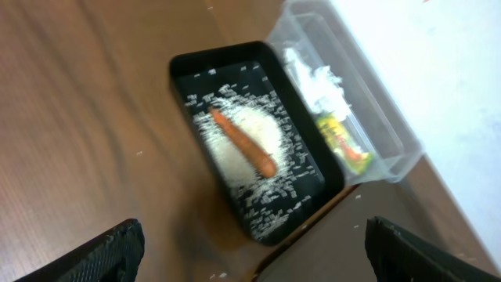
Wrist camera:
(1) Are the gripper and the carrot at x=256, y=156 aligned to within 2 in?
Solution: No
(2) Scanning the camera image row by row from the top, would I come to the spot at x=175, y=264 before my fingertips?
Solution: No
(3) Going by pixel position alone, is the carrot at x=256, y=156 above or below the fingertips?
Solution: Above
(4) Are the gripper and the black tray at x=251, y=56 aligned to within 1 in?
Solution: Yes
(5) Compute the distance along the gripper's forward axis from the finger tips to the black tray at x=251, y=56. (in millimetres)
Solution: ~377 mm
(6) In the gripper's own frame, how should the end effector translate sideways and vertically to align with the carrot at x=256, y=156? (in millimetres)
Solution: 6 mm to the right, 102 mm down
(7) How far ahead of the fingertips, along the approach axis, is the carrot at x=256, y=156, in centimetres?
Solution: ~23.8 cm
